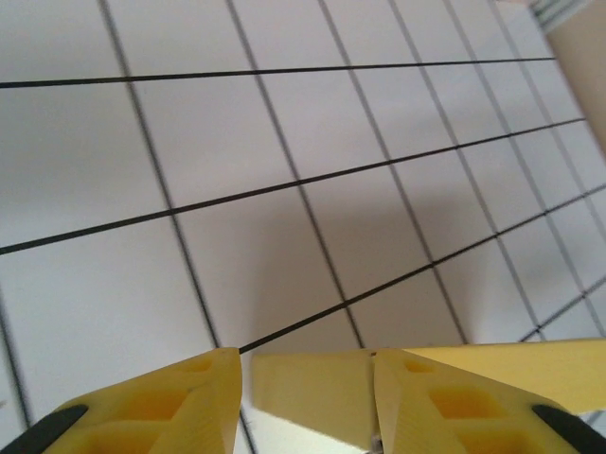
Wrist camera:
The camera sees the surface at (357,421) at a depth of 5.4 inches.
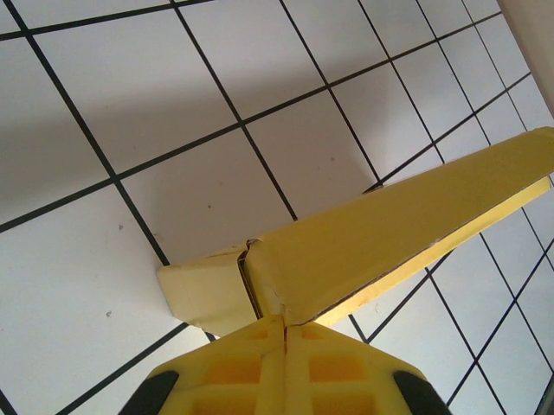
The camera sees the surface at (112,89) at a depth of 8.7 inches.
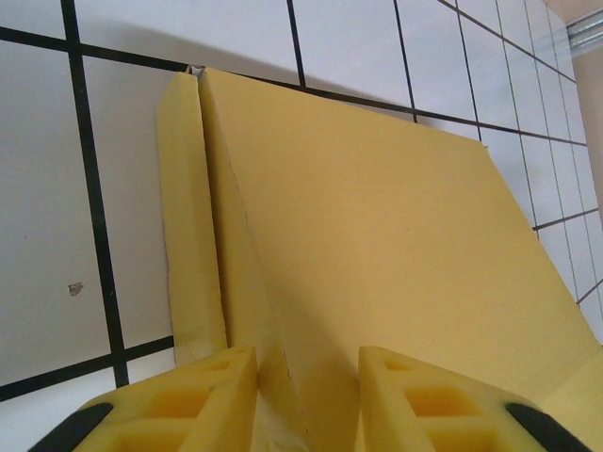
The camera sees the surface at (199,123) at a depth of 4.4 inches.
